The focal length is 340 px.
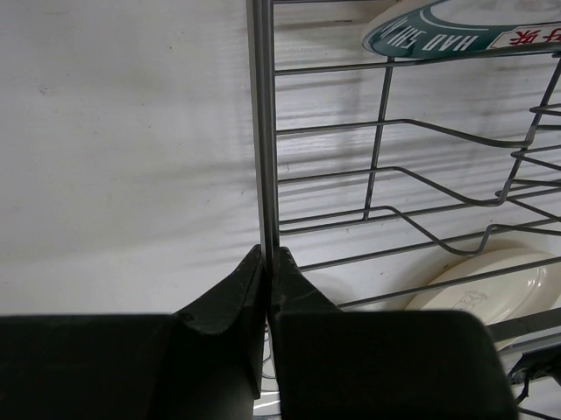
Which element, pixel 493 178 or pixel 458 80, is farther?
pixel 493 178

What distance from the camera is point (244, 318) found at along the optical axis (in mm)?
76

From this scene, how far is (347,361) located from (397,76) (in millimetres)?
206

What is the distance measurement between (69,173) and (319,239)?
173 millimetres

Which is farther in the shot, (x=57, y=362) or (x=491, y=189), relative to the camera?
(x=491, y=189)

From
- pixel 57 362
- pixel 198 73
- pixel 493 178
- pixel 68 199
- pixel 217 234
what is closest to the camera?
pixel 57 362

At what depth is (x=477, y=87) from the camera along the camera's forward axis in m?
0.220

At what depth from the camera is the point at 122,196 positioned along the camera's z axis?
20.6 cm

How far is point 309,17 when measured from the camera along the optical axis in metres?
0.172

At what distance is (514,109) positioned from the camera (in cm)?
23.8

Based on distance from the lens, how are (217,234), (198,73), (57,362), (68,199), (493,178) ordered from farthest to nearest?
(493,178) → (217,234) → (68,199) → (198,73) → (57,362)

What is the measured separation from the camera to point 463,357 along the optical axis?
0.031 metres

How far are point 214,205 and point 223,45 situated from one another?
3.82 inches

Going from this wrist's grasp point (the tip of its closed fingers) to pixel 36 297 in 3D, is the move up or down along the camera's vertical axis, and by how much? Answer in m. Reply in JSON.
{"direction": "down", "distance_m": 0.041}

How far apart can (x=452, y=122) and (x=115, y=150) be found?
0.704 ft

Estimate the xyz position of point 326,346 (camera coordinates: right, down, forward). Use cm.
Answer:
(0.4, 1.2, 3.2)

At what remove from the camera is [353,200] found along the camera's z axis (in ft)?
0.832

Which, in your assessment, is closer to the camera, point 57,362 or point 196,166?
point 57,362

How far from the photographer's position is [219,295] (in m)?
0.091

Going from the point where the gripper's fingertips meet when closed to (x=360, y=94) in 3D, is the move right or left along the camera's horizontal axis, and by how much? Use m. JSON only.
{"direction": "right", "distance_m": 0.052}

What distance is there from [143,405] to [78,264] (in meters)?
0.234

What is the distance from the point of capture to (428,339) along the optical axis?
0.106ft

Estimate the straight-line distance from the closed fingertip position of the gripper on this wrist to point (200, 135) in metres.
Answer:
0.087

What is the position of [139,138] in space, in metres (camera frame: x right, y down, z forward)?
(-0.079, -0.042, 0.187)

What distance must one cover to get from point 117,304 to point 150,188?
10.9cm

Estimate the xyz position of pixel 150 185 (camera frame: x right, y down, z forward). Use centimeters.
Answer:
(-8.0, -1.8, 20.6)

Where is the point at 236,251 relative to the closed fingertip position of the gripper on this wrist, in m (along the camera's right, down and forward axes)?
(-0.029, 0.011, 0.105)
